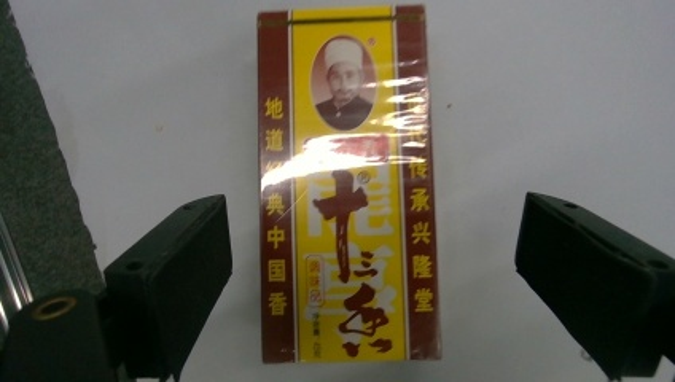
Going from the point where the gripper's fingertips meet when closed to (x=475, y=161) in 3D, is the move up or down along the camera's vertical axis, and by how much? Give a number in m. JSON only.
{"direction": "up", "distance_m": 0.019}

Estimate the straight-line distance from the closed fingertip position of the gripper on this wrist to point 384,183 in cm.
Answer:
1.2

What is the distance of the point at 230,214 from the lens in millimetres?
141

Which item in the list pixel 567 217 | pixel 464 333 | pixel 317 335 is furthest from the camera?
pixel 464 333

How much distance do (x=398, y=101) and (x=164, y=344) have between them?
96 millimetres

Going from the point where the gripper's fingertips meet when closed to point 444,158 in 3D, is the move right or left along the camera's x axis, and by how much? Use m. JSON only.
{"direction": "right", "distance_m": 0.034}

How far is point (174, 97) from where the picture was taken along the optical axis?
0.14 meters

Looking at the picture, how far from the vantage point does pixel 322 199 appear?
0.12 metres

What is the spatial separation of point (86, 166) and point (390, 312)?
137mm

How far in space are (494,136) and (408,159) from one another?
49mm

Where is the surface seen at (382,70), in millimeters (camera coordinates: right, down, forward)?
(15, -41, 118)

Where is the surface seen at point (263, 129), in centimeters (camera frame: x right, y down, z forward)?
(-2.5, -2.1, 11.8)

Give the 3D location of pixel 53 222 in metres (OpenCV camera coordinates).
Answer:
(-0.120, 0.013, 0.144)

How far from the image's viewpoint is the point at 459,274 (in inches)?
5.43

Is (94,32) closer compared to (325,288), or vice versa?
(325,288)

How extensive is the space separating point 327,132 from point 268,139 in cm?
2.0

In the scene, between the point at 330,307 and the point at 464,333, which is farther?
the point at 464,333

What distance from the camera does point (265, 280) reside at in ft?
0.38

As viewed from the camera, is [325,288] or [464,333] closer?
[325,288]

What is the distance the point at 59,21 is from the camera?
148mm

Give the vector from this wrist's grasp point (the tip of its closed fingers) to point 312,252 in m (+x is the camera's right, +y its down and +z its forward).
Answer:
(-0.018, 0.013, 0.001)

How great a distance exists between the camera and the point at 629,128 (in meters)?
0.14

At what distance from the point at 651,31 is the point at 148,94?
210 mm

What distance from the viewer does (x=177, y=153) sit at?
0.471 feet

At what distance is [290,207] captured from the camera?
11.6cm

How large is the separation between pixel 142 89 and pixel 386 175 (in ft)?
0.36

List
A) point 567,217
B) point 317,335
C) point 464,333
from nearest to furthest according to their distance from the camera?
point 567,217 < point 317,335 < point 464,333
